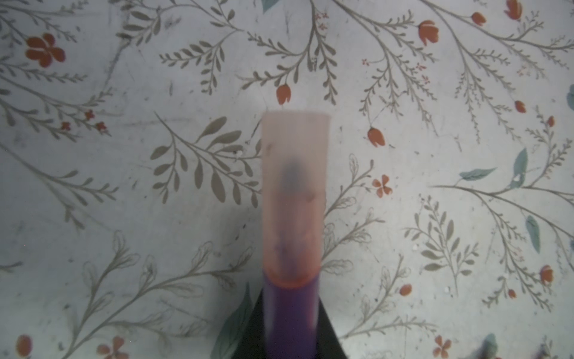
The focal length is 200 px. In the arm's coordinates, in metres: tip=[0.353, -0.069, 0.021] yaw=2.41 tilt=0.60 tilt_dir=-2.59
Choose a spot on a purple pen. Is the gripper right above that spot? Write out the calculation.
Purple pen: at (290, 310)
Spot straight below the gripper: (285, 288)
Gap right in the image ≈ -0.002 m
Gap up in the image ≈ 0.002 m
Image right, in the arm's axes = (cos(yaw), sin(yaw)) = (cos(2.41), sin(2.41)) = (-0.744, 0.668)
Image up, in the arm's axes = (-sin(yaw), cos(yaw)) = (-0.668, -0.744)
Move = gap right × image right + gap up × image up = -0.002 × (-0.744, 0.668) + 0.002 × (-0.668, -0.744) = (0.000, -0.003) m
Goal = tip + move = (0.353, -0.069) + (0.000, -0.003) = (0.353, -0.072) m
Distance to move = √(0.000² + (-0.003)²) = 0.003 m
Lined up (within 0.02 m)? 0.003 < 0.02, so yes
